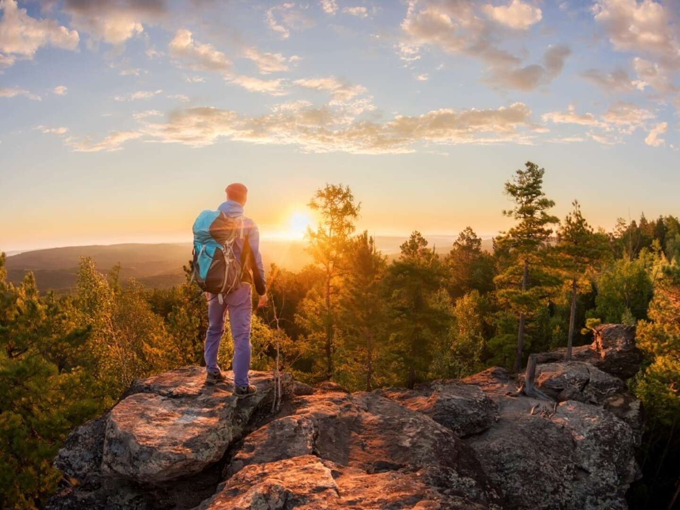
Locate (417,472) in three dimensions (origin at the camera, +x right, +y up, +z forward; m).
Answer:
(0.90, -2.53, 4.79)

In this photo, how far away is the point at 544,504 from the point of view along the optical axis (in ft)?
21.2

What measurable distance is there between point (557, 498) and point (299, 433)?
177 inches

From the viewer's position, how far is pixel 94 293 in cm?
2788

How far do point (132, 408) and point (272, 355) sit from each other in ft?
137

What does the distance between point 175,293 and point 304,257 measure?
29317 millimetres

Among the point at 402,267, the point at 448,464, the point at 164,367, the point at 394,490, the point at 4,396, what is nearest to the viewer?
the point at 394,490

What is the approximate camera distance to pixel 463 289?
2103 inches

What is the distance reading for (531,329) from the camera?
135 ft

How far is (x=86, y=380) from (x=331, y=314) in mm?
12789

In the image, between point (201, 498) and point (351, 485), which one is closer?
point (351, 485)

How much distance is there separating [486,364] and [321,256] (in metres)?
22.6

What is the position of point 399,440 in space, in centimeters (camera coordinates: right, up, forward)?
(81, -253, 558)

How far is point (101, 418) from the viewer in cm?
643

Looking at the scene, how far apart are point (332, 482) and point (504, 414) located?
6411 millimetres

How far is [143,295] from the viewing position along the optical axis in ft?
156

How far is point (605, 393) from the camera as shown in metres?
19.5

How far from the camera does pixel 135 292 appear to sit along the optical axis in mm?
38562

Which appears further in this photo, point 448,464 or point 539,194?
point 539,194

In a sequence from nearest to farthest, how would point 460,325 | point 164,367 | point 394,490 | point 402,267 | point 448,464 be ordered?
point 394,490
point 448,464
point 164,367
point 402,267
point 460,325

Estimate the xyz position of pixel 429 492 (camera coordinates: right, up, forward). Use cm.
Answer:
(92, -244, 422)

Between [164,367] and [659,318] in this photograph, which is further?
[659,318]

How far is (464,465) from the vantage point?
530 cm
